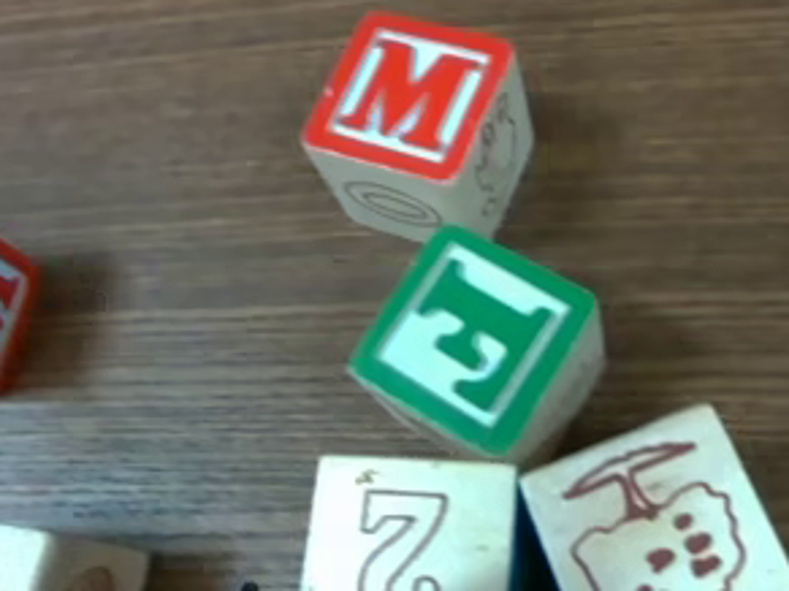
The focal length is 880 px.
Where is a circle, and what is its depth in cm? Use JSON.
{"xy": [389, 201], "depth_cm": 16.5}
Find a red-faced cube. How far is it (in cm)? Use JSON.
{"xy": [418, 126], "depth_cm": 15.3}
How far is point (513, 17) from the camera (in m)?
0.198
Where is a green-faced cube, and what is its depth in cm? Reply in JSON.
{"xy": [481, 356], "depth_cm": 13.7}
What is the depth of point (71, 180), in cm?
19.9
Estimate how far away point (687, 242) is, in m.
0.172
